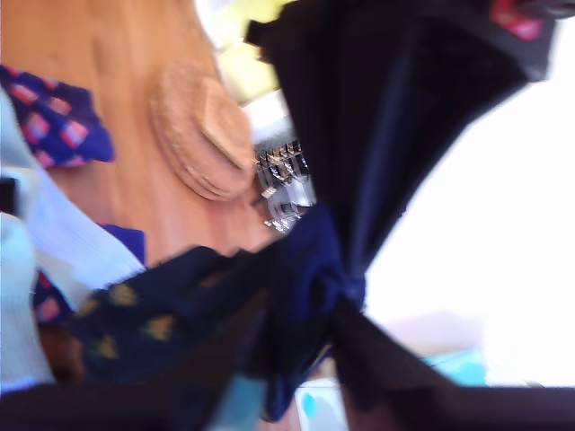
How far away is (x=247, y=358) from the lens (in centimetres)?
9.5

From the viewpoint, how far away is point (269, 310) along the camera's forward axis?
120mm

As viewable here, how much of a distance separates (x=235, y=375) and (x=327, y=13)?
0.339 feet

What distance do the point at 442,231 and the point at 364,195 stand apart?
0.532 meters

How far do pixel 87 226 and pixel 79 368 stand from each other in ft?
0.342

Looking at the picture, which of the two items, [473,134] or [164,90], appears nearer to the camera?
[164,90]

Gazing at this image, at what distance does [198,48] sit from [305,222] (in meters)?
0.596

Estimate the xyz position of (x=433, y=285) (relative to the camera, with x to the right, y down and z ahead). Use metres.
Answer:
(0.209, 0.101, 0.609)

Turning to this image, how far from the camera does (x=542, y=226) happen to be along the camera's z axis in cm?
55.7

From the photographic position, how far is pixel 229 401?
0.082 metres

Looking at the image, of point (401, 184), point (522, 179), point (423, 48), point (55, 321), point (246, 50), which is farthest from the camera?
point (246, 50)

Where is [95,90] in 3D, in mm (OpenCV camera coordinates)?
(-195, -125, 402)

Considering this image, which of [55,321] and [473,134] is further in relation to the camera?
[473,134]

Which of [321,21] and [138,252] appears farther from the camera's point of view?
[138,252]

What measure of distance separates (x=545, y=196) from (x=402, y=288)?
0.769 feet

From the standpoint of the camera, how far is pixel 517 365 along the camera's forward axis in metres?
0.554

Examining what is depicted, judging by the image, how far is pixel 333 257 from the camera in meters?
0.123

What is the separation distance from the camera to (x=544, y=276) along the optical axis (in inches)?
21.68

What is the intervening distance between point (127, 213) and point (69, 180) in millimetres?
62

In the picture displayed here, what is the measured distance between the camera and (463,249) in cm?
59.6

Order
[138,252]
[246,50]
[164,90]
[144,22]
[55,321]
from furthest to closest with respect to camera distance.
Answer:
[246,50]
[144,22]
[164,90]
[138,252]
[55,321]

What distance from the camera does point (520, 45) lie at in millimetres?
105

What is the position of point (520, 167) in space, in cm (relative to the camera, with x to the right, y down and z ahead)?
(31.9, -7.1, 57.5)
